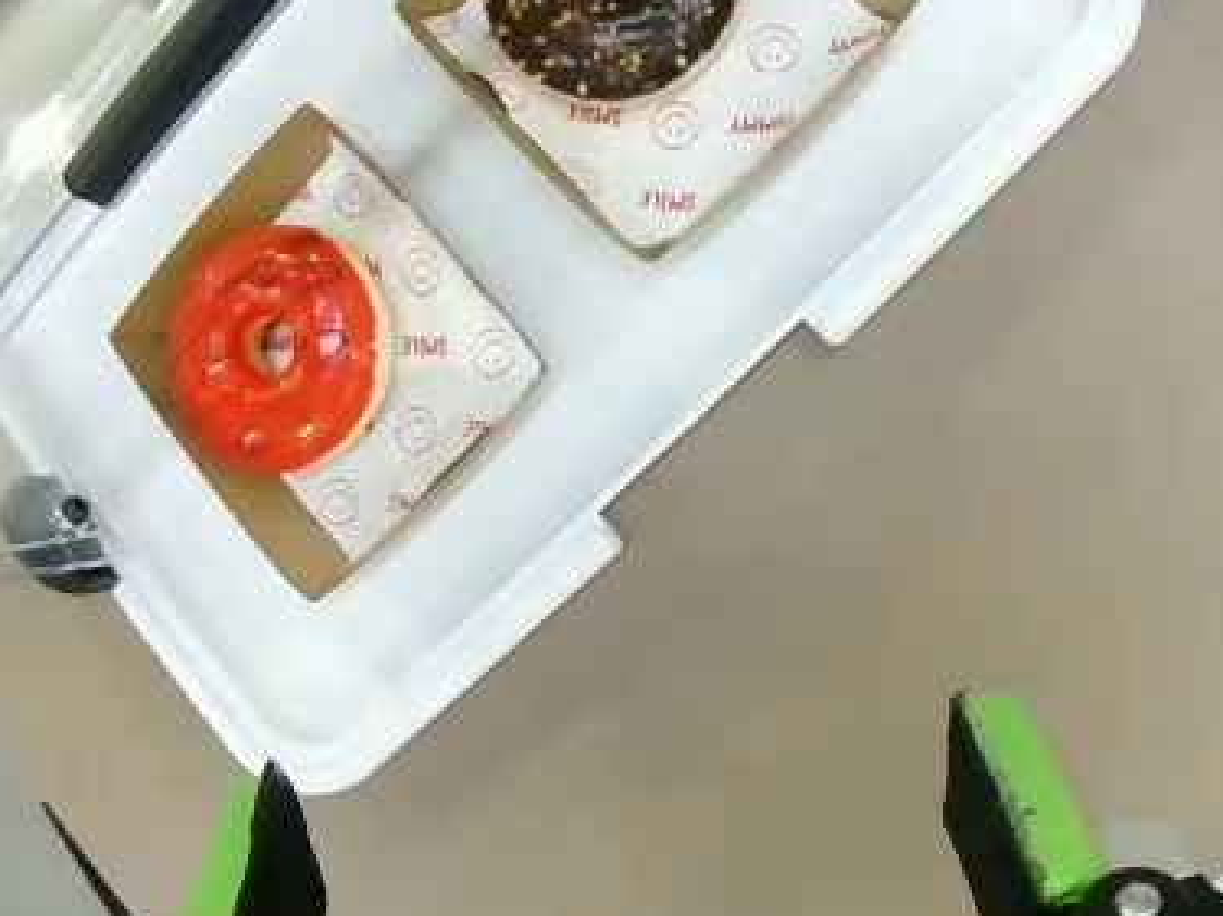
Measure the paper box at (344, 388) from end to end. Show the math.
True size ~ 14.3 cm
Opposite edges: (197, 222), (439, 495)
Size in pixels = sqrt((439 - 197)**2 + (495 - 222)**2) = 365 px
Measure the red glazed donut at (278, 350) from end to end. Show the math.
True size ~ 9.2 cm
Opposite edges: (280, 226), (280, 471)
Size in pixels = 471 - 226 = 245 px
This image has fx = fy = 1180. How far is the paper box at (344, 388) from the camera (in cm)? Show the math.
Depth = focal length * true size / size in pixels = 1180 * 14.3 / 365 = 46.2 cm
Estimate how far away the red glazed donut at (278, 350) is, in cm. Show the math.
Depth = focal length * true size / size in pixels = 1180 * 9.2 / 245 = 44.3 cm
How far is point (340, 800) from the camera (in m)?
0.469
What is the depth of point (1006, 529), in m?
0.389
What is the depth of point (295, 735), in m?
0.455
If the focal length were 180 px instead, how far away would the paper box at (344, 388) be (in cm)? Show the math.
Depth = focal length * true size / size in pixels = 180 * 14.3 / 365 = 7.1 cm
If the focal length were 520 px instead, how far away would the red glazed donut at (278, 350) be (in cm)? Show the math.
Depth = focal length * true size / size in pixels = 520 * 9.2 / 245 = 19.5 cm
